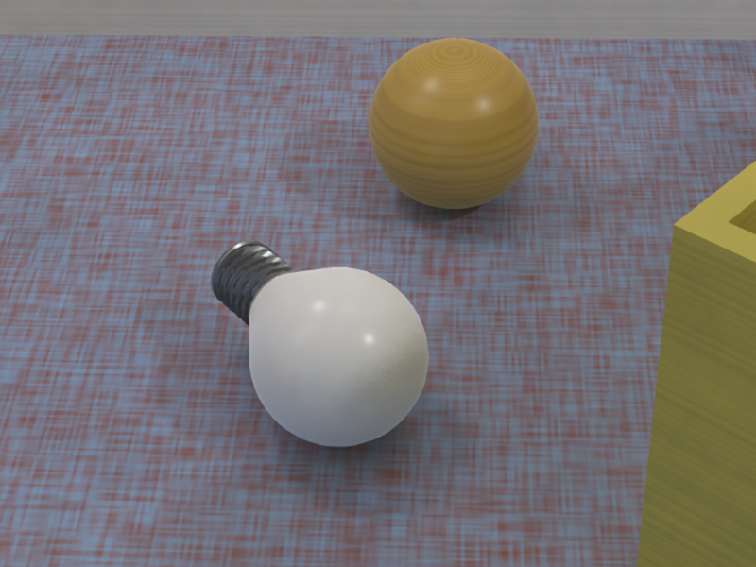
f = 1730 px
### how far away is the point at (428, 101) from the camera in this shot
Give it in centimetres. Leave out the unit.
64.7

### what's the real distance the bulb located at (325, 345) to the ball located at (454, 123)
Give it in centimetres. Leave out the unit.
13.5

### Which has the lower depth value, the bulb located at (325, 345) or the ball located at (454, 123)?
bulb

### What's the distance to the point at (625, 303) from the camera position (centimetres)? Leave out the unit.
64.1

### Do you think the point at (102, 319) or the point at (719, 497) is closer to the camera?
point at (719, 497)

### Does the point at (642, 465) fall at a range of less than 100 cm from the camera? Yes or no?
Yes.

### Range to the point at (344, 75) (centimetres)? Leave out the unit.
77.4

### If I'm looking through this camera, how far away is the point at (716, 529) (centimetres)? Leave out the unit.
43.2

